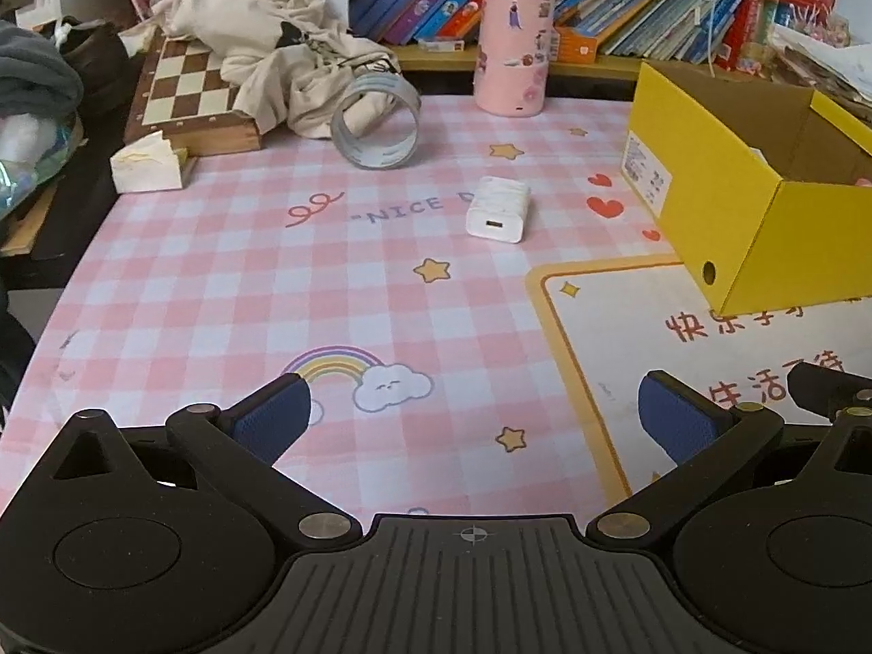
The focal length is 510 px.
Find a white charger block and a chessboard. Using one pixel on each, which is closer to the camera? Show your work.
White charger block: pixel (497, 209), depth ≈ 39.3 cm
Chessboard: pixel (188, 90), depth ≈ 46.0 cm
Depths: 39.3 < 46.0
Closer to the camera: white charger block
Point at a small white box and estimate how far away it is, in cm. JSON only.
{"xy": [147, 168], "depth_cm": 41.3}
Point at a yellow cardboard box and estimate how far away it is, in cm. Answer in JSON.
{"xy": [817, 233], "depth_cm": 31.0}
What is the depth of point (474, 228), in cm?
40.2
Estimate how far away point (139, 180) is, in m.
0.416
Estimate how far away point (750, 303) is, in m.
0.350
